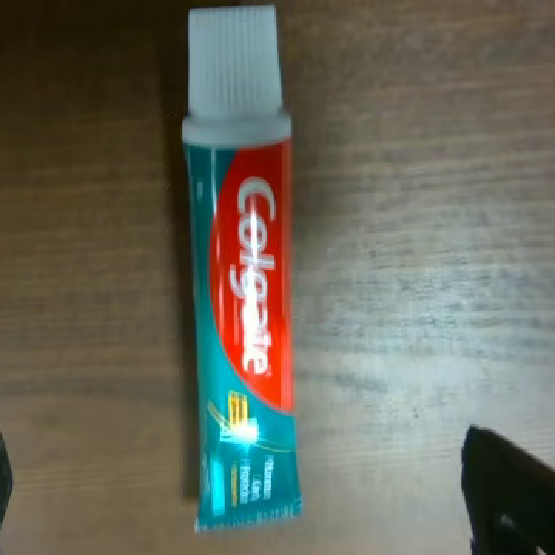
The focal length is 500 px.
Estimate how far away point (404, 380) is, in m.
0.14
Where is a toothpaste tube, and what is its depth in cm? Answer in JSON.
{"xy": [236, 124], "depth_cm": 9.6}
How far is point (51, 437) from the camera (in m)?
0.15
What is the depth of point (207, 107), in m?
0.10
